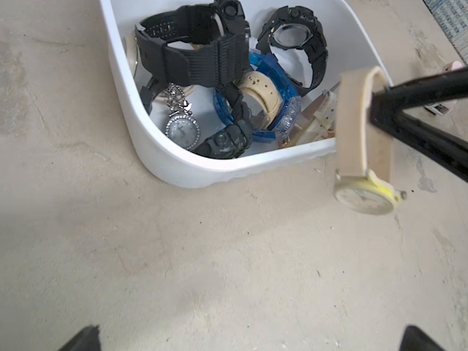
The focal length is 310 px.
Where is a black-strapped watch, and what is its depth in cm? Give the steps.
Location: (293, 28)
Edges: (271, 16), (324, 73)
Span in pixels = sqrt((324 - 271)^2 + (73 - 16)^2) = 78 px
True span: about 7.5 cm
Depth = focal length * true span / span in pixels = 310 * 7.5 / 78 = 29.8 cm
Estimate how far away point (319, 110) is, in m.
0.249
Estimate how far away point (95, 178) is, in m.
0.204
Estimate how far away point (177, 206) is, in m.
0.221
